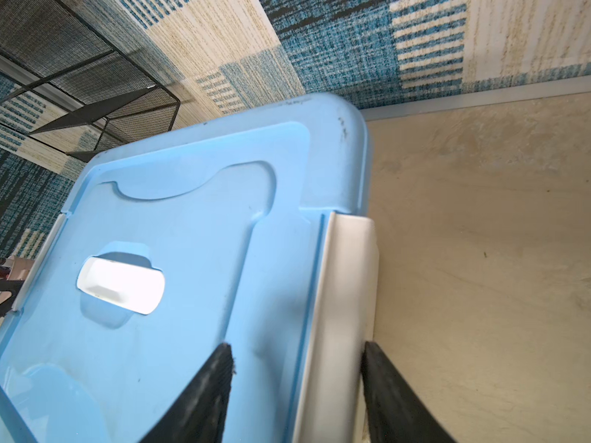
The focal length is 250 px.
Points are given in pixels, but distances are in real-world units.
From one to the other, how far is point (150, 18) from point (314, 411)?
489 mm

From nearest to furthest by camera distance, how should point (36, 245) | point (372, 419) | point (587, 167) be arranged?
point (372, 419), point (587, 167), point (36, 245)

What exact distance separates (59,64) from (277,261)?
71.7 centimetres

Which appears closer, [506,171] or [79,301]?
[79,301]

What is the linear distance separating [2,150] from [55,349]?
0.670m

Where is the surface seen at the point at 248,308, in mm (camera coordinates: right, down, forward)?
(-21, 36, 111)

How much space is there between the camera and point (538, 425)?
0.177m

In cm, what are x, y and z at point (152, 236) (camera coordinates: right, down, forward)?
(-9.7, 1.0, 17.1)

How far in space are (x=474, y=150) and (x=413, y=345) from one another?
0.649ft

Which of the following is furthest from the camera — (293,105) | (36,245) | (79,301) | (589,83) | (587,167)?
(36,245)

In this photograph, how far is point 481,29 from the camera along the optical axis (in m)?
0.252

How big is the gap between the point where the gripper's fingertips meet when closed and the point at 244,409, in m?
0.027

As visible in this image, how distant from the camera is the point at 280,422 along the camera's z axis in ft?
0.289

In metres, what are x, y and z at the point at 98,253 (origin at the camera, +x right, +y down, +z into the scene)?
(-0.160, 0.024, 0.204)

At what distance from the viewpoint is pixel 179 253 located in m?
0.151

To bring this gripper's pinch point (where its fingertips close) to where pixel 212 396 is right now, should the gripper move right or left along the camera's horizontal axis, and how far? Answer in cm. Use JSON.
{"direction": "left", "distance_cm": 2.4}

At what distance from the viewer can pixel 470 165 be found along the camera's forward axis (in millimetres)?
261

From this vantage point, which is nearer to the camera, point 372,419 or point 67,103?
point 372,419

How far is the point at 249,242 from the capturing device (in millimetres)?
126

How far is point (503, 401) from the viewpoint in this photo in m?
0.189

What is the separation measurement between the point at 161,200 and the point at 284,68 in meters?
0.283

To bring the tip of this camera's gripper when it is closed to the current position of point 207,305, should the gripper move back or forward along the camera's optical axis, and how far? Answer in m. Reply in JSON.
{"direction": "forward", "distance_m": 0.031}

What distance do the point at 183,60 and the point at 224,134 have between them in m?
0.347

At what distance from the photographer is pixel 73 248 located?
0.231 m

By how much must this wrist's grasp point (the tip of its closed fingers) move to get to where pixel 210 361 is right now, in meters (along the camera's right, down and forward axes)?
(-0.027, -0.006, -0.012)

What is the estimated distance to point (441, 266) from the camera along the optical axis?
0.240 metres

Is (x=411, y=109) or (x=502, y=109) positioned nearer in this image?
(x=502, y=109)
